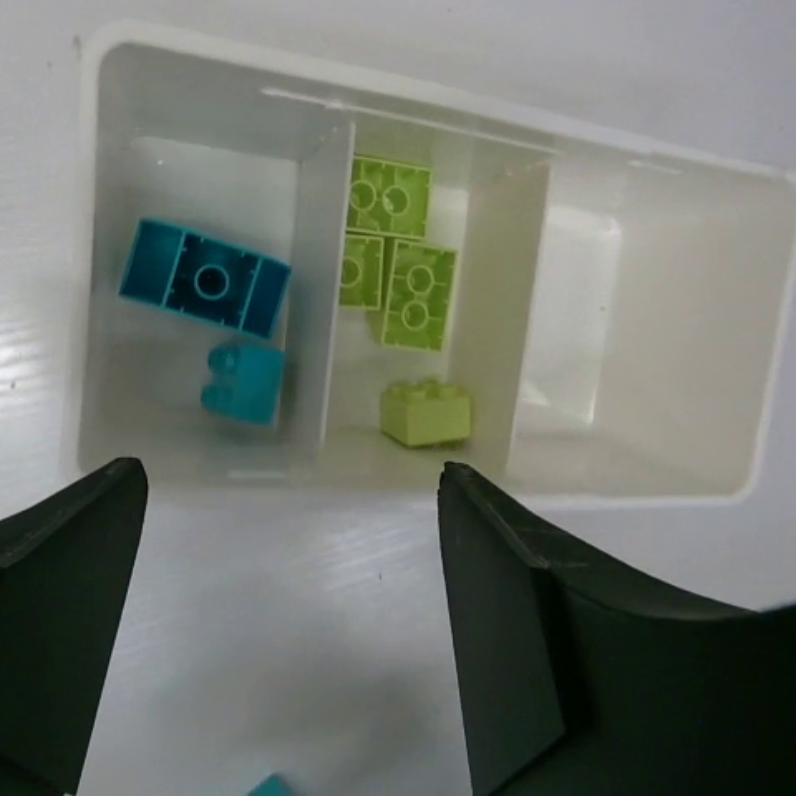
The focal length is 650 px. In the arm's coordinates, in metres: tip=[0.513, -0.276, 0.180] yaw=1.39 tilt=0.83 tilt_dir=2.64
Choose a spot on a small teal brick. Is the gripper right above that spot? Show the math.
Small teal brick: pixel (242, 390)
Spot straight below the gripper: (185, 407)
Offset right in the picture: about 0.018 m
Offset up in the picture: about 0.009 m
Picture right, in the arm's axes = (cos(yaw), sin(yaw)) = (cos(1.39), sin(1.39)) = (0.180, 0.984)
Picture up, in the arm's axes = (-sin(yaw), cos(yaw)) = (-0.984, 0.180)
Move = offset right * picture right + offset up * picture up = 0.018 * (0.180, 0.984) + 0.009 * (-0.984, 0.180) = (-0.006, 0.019) m
Target = tip + move = (0.513, -0.276) + (-0.006, 0.019) = (0.507, -0.257) m
Distance to move = sqrt((-0.006)^2 + 0.019^2) = 0.01992 m
Lined up (within 0.02 m)? 0.01992 < 0.02, so yes
